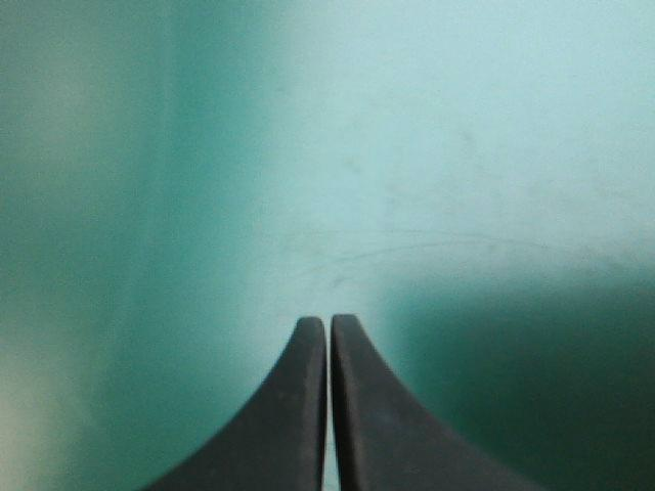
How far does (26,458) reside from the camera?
0.878ft

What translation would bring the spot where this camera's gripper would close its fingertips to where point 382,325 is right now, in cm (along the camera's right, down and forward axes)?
(3.7, 3.7, 20.7)

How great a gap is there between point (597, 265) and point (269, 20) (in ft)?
0.973

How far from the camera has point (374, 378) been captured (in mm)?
87

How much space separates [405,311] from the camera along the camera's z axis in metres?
0.333

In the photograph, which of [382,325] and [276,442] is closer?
[276,442]

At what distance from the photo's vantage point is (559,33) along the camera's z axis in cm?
40.9

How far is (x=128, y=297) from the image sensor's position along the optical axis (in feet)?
0.992

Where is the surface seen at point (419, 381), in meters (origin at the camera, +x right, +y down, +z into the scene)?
(0.061, 0.102, 0.322)

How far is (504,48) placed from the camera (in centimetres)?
39.9

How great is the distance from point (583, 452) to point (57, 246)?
13.89 inches

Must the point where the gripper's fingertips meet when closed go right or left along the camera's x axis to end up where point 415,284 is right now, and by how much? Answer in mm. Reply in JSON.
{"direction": "right", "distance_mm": 60}

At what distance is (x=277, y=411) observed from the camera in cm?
7.7

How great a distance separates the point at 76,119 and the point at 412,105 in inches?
9.08

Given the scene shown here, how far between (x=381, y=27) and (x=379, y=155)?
0.106 metres

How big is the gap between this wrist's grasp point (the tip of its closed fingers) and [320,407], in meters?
0.033

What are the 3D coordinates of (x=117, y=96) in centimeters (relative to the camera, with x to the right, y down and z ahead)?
(-13.7, -8.2, 33.8)

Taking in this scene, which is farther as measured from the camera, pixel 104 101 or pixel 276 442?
pixel 104 101

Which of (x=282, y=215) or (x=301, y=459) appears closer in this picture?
(x=301, y=459)

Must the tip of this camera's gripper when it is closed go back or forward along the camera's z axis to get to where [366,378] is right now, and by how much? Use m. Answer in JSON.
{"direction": "back", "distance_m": 0.033}

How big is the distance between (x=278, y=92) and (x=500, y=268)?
0.199 meters

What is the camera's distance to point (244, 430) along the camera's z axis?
73 millimetres

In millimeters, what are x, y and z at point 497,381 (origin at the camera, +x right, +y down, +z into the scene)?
(114, 105, 333)

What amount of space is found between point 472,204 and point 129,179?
23.3cm

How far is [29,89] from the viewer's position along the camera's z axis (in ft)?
1.078
